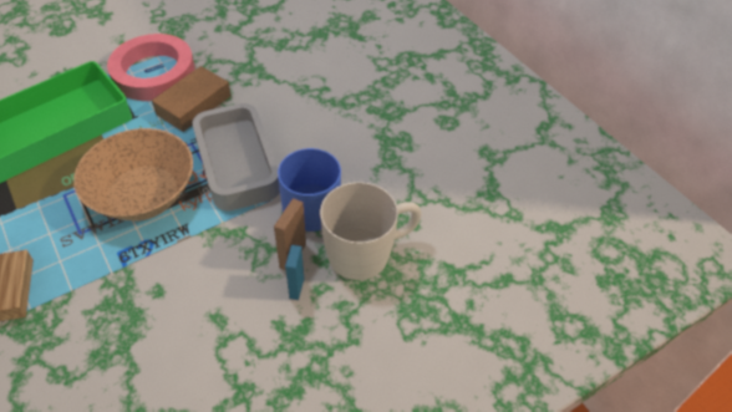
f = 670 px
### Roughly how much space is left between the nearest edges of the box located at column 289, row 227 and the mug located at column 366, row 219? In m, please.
0.019

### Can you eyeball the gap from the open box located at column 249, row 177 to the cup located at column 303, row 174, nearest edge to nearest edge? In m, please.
0.009

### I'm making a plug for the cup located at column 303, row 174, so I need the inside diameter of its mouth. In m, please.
0.064

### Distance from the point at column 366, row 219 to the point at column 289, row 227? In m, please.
0.102

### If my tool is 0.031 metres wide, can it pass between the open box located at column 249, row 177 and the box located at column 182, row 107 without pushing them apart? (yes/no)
no

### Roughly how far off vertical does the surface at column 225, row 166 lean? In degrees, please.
90

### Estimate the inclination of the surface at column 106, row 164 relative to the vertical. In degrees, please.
33

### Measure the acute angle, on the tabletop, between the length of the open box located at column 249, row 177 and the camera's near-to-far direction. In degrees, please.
22

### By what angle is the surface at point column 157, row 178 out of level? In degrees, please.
0

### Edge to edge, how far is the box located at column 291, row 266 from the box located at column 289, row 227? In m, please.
0.010

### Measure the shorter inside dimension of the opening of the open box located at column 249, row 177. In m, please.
0.063

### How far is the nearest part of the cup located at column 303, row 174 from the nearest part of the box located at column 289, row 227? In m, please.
0.015

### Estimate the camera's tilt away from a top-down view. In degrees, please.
39

